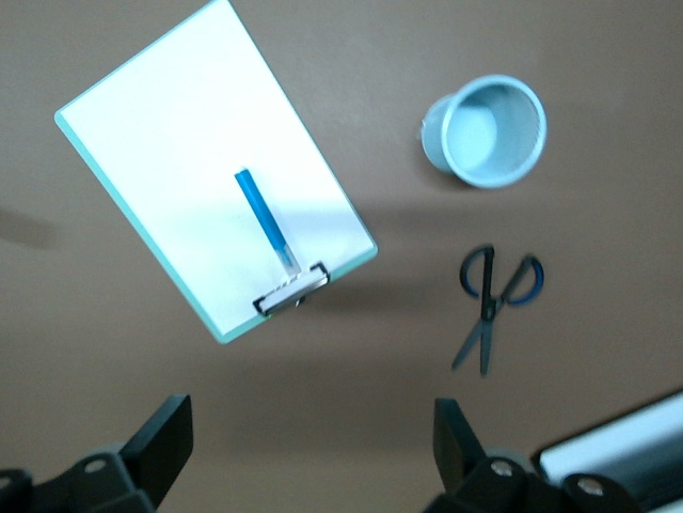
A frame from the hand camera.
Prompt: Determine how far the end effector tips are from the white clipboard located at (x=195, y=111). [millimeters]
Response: 373

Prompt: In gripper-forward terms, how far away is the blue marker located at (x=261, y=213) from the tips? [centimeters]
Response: 29.3

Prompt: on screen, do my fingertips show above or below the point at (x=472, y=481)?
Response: above

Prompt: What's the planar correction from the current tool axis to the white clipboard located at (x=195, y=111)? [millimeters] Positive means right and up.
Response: (-143, 182)

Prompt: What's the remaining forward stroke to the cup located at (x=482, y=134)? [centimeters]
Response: 28.9

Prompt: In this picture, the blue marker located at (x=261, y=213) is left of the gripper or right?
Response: left

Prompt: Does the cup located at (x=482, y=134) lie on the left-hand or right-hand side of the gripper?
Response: right

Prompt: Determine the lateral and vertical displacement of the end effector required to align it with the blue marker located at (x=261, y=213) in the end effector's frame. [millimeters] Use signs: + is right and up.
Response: (-75, 75)

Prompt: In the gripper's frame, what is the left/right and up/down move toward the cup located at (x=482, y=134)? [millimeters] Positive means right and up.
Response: (160, 158)

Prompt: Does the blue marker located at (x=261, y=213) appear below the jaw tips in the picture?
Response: no

